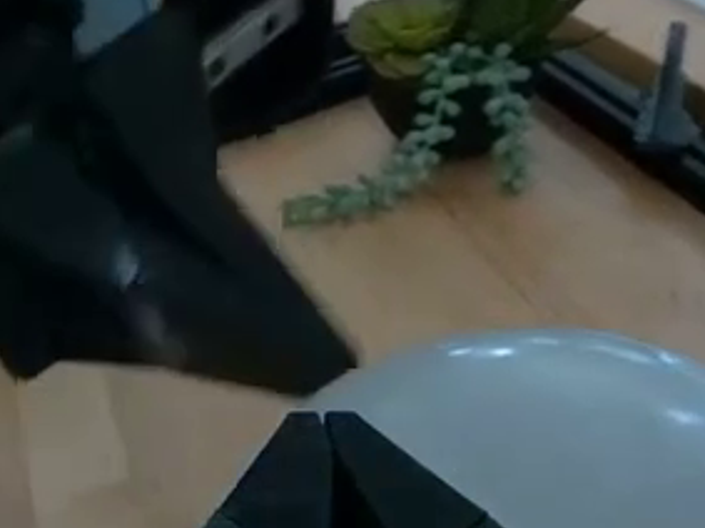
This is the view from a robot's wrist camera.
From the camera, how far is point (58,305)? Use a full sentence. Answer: The distance from the camera to point (58,305) is 155 millimeters.
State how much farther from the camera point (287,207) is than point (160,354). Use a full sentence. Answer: Taking point (160,354) as the reference, point (287,207) is farther away by 302 millimeters.
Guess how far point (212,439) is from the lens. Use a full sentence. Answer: Measured from the camera, point (212,439) is 348 millimeters away.
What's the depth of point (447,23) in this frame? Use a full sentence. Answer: Measured from the camera, point (447,23) is 433 millimeters away.
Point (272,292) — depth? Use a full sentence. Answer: Point (272,292) sits 159 millimeters from the camera.
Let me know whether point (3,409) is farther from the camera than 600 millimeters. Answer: No.
